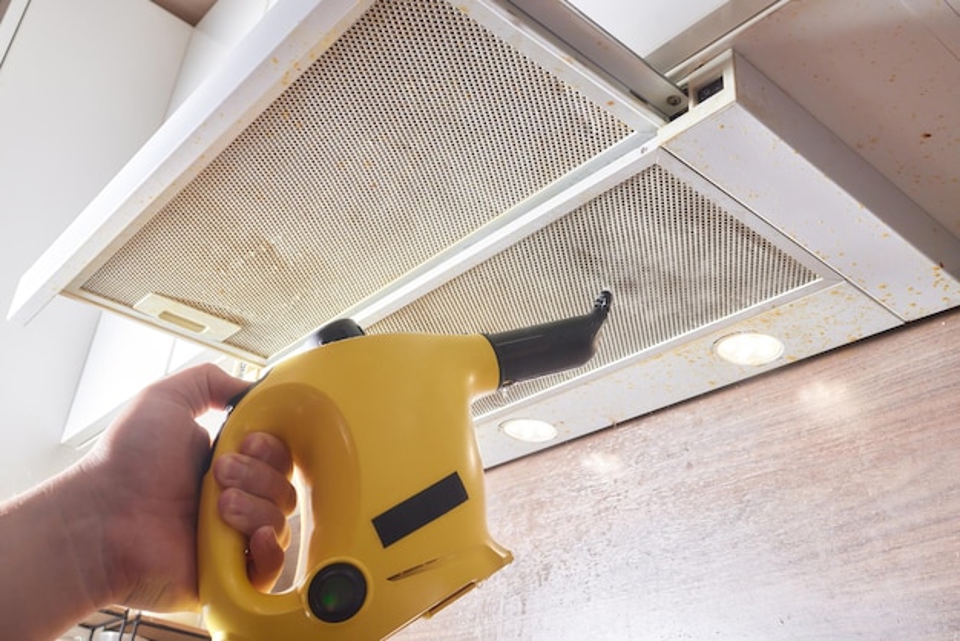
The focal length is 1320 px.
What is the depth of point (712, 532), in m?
1.207
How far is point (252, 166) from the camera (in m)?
1.065
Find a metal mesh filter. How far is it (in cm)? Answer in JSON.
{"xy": [626, 258], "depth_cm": 109.9}
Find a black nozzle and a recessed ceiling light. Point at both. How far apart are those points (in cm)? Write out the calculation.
Black nozzle: pixel (549, 344), depth ≈ 102.2 cm
Recessed ceiling light: pixel (749, 348), depth ≈ 118.6 cm
Gap across the image ≈ 18.8 cm
Depth gap = 118.6 - 102.2 = 16.4 cm
Straight-line distance = √(gap across the image² + depth gap²) = √(18.8² + 16.4²) = 24.9 cm
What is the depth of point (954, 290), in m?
1.064
